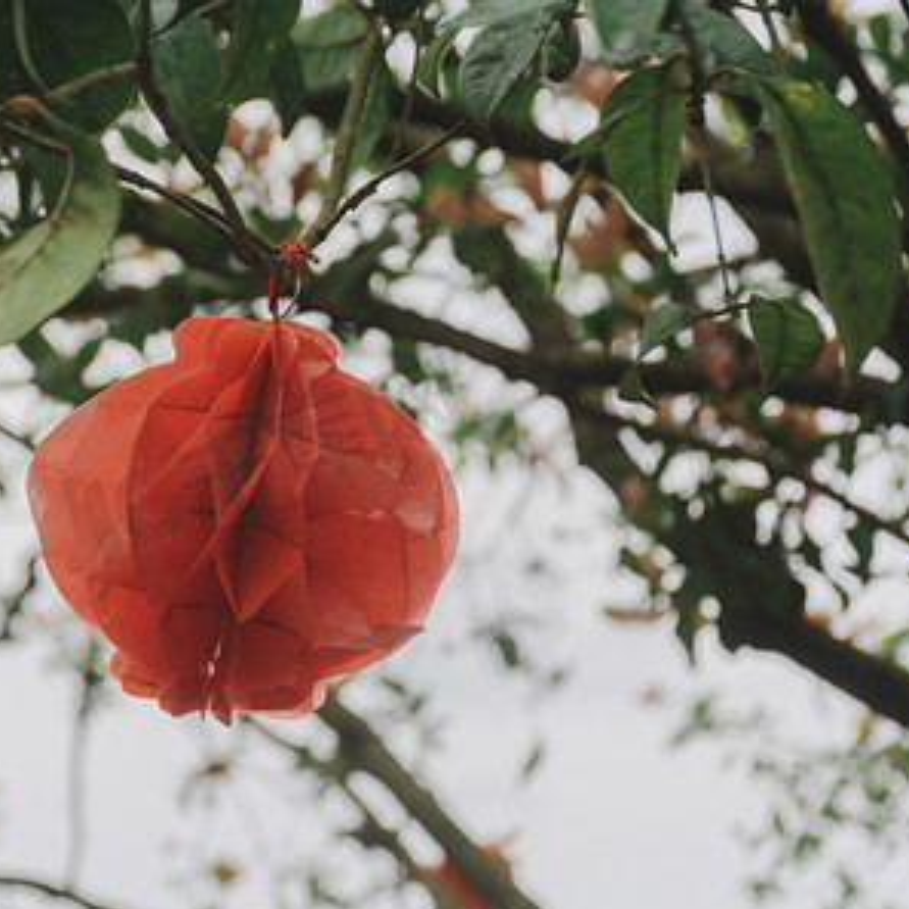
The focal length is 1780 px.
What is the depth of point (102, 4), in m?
0.687
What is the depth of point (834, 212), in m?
0.625
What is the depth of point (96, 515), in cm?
73.0
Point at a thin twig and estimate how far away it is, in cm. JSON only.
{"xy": [32, 142], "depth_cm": 63.8}
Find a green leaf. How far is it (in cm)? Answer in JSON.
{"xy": [840, 209], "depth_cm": 62.6}
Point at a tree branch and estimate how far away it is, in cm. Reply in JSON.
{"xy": [347, 133], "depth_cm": 83.8}
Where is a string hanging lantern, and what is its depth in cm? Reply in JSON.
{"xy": [243, 521], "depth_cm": 72.1}
